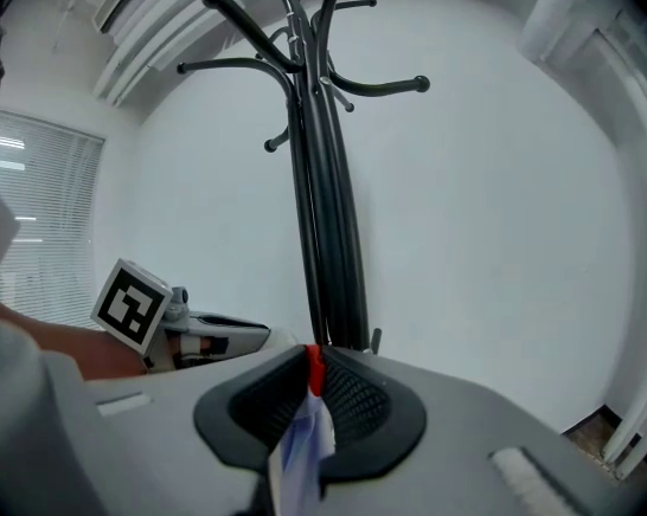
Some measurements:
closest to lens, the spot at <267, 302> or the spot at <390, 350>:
spot at <390, 350>
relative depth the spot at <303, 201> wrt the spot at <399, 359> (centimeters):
-35.2
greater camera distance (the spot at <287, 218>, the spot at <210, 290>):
spot at <210, 290>
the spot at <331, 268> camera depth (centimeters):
14.2
